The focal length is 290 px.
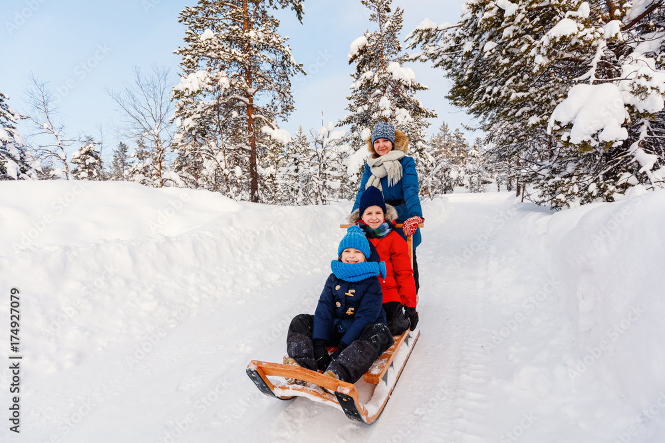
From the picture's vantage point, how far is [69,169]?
15.2 m

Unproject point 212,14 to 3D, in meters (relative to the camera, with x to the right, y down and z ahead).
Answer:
(-4.89, -8.45, 11.94)

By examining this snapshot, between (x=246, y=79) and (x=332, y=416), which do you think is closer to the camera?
(x=332, y=416)

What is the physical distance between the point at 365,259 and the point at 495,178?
210ft

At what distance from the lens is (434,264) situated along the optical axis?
6863 millimetres

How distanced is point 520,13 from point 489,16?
0.59m

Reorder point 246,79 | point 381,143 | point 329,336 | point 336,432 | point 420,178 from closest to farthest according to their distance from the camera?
point 336,432 → point 329,336 → point 381,143 → point 246,79 → point 420,178

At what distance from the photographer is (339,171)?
18562 mm

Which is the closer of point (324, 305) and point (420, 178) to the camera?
point (324, 305)

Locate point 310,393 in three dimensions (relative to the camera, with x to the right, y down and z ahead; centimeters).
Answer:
(-15, 123, 208)

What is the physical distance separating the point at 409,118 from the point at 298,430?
13983 mm

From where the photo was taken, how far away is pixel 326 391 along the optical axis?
82.7 inches

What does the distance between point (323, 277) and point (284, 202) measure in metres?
25.3

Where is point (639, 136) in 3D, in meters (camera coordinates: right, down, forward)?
(5.36, -1.49, 5.12)

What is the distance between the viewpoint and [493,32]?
6.26m

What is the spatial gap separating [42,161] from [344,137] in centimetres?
1469

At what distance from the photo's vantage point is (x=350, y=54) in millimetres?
13320

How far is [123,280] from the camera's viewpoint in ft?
14.4

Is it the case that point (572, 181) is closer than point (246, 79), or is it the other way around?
point (572, 181)

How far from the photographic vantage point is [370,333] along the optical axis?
8.45 ft

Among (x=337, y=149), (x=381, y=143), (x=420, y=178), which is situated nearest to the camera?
(x=381, y=143)

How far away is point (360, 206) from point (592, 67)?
470 centimetres

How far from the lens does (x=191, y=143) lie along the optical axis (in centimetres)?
1438
